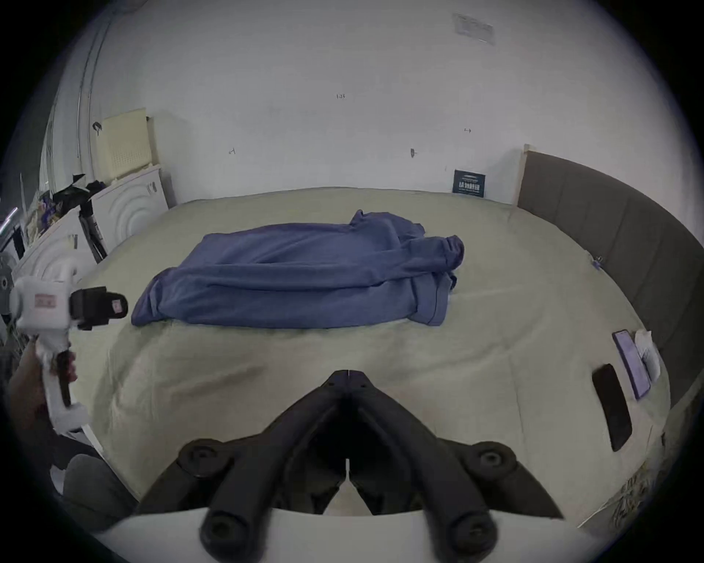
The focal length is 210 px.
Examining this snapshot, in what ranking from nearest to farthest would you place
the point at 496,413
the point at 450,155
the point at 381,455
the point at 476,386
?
1. the point at 381,455
2. the point at 496,413
3. the point at 476,386
4. the point at 450,155

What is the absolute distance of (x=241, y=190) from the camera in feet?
3.380

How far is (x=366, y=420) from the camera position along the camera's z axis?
0.225 ft

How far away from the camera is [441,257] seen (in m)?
0.290

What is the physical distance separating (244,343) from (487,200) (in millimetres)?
1042

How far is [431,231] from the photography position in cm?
48.6

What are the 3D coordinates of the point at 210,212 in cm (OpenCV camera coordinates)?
(-63.2, -31.0, 75.7)

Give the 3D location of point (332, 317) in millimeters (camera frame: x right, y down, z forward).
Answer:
(-26, 46, 266)

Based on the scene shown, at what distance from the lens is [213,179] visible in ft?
3.280

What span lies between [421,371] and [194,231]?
0.769 m

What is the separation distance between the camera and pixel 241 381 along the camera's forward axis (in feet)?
0.649

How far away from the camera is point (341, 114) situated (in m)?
0.764

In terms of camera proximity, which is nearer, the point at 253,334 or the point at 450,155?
the point at 253,334

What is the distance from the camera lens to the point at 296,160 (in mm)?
915

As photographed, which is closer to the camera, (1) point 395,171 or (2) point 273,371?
(2) point 273,371

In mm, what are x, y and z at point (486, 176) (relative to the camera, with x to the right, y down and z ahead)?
(681, -533, 828)

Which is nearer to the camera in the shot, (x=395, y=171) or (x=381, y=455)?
(x=381, y=455)

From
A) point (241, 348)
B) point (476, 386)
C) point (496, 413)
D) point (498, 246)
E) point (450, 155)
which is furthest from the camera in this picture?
point (450, 155)

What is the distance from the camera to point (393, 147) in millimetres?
833

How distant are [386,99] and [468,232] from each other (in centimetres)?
73.9

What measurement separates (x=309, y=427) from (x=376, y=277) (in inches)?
9.92

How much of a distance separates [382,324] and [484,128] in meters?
1.081

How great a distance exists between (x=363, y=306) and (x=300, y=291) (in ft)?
0.308
